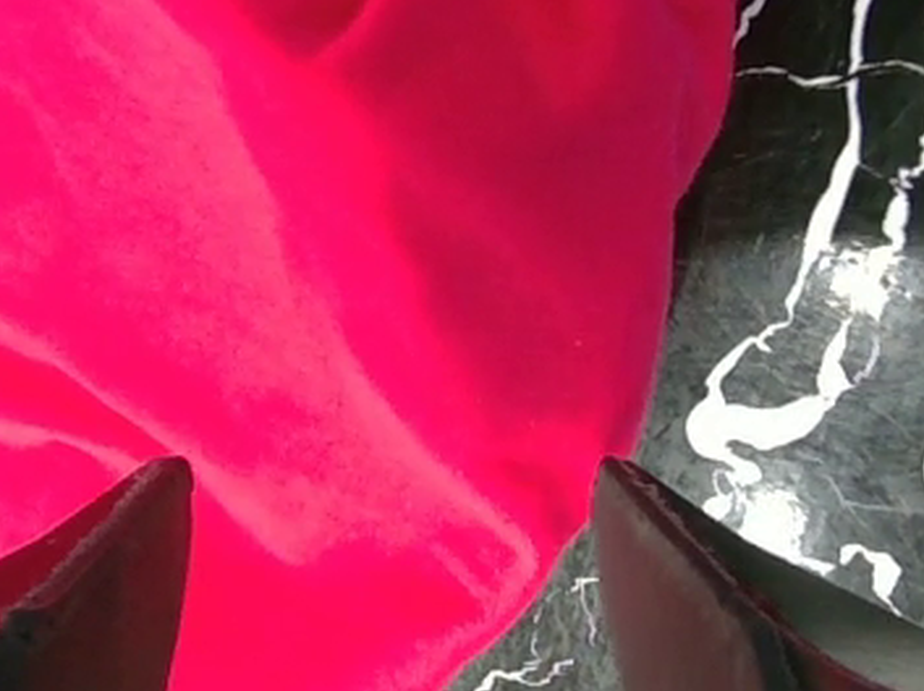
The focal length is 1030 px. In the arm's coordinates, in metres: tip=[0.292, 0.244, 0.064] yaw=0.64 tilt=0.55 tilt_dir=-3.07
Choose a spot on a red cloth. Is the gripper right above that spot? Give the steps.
Red cloth: at (79, 92)
Going straight down, the gripper lands at: (414, 446)
Error right in the picture: about -0.084 m
Error up in the picture: about 0.033 m
Picture right, in the arm's axes = (cos(yaw), sin(yaw)) = (cos(0.64), sin(0.64)) = (0.802, 0.597)
Picture up, in the arm's axes = (-sin(yaw), cos(yaw)) = (-0.597, 0.802)
Move = error right * picture right + error up * picture up = -0.084 * (0.802, 0.597) + 0.033 * (-0.597, 0.802) = (-0.087, -0.024) m
Goal = tip + move = (0.292, 0.244) + (-0.087, -0.024) = (0.205, 0.220) m
Length of the move = sqrt((-0.087)^2 + (-0.024)^2) = 0.090 m
Lined up (within 0.02 m)? 0.090 >= 0.02, so no
